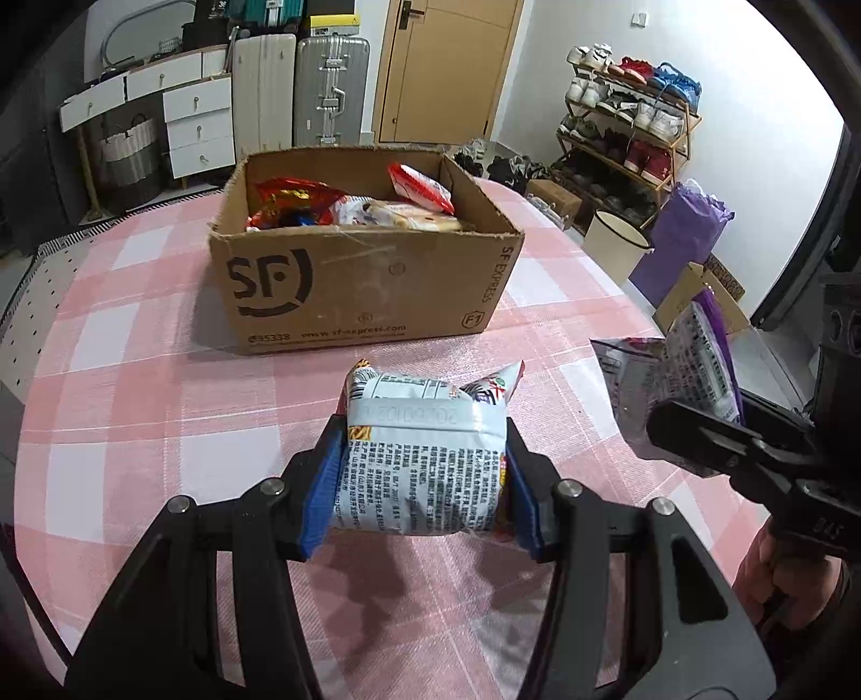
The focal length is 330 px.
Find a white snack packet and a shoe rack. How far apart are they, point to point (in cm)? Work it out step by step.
White snack packet: pixel (425, 458), depth ≈ 10.6 cm
Shoe rack: pixel (630, 124), depth ≈ 110.3 cm
Gap in the image plane ≈ 144.7 cm
Depth gap = 110.3 - 10.6 = 99.7 cm
Distance = √(gap in the image plane² + depth gap²) = √(144.7² + 99.7²) = 175.7 cm
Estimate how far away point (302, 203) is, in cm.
21.9
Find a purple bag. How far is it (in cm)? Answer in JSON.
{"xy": [684, 237], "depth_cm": 106.0}
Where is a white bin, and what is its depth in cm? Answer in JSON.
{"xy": [614, 240], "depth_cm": 101.9}
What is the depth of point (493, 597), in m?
0.151
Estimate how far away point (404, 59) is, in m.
1.700
